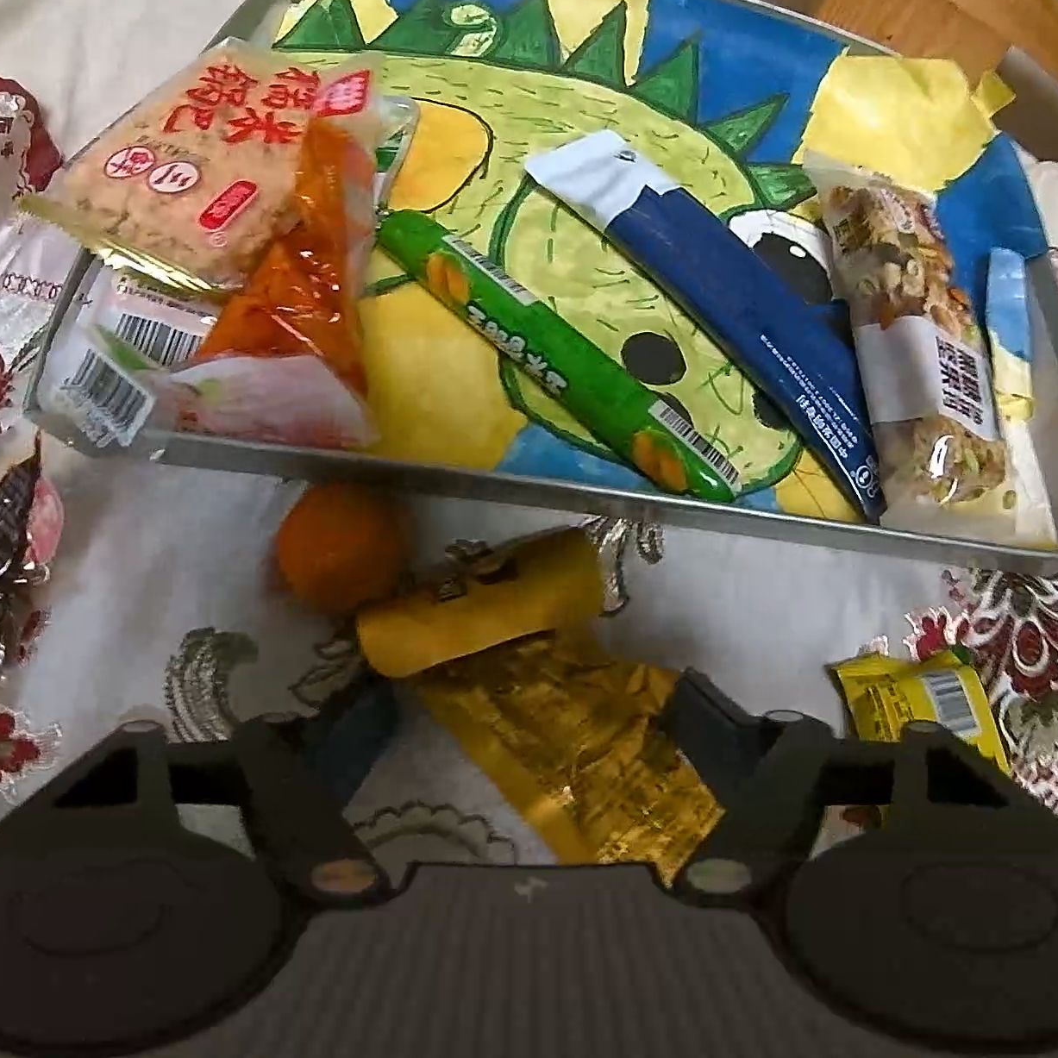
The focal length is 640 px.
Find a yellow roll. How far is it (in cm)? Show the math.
Location: (477, 619)
Edge pixels: (356, 636), (603, 566)
Size in pixels = sqrt((603 - 356)^2 + (636 - 566)^2) = 257 px
Actual size ≈ 5.8 cm
Depth = focal length * actual size / size in pixels = 640 * 5.8 / 257 = 14.4 cm
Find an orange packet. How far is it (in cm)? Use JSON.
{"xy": [313, 266], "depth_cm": 15.3}
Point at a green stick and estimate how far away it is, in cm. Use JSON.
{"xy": [572, 352], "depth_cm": 16.8}
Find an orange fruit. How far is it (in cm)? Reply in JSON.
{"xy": [339, 546], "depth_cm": 14.8}
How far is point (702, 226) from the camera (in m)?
0.190
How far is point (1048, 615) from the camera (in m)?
0.174
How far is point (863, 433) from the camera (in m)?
0.183
